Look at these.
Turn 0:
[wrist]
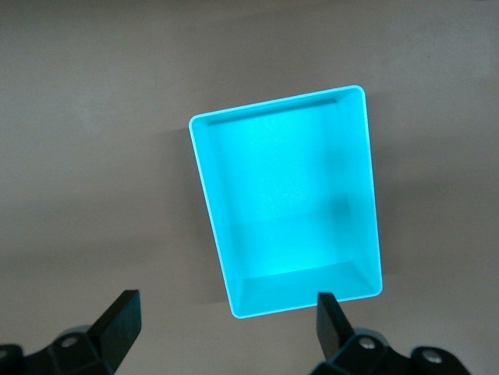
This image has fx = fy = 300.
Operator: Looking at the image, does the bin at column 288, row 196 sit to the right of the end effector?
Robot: yep
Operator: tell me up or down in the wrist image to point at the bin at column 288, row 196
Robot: Go up to aim at the bin at column 288, row 196.
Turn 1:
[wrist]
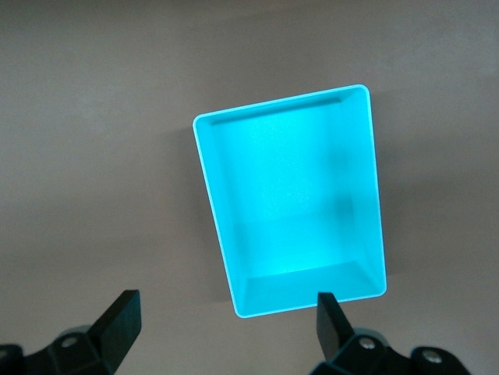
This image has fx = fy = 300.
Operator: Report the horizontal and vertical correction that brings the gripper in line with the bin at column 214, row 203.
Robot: Jog 3.4 centimeters left and 1.5 centimeters up.
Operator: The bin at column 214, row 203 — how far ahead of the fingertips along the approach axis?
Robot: It's 22.8 centimeters.
